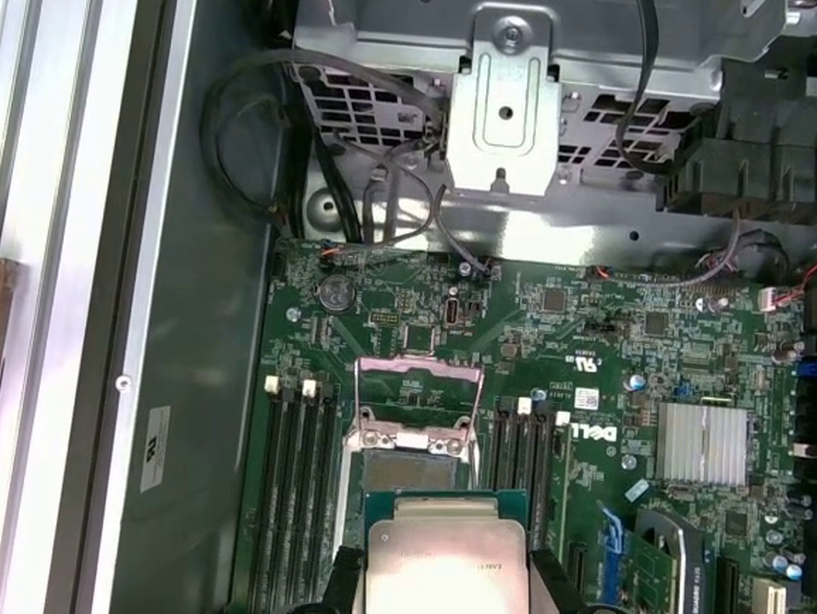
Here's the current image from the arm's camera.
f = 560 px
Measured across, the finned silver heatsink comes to 1.9 in.
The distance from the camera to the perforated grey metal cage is 9.6 in.
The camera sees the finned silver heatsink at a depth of 11.8 in.
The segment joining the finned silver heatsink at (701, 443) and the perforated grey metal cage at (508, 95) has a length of 8.2 in.
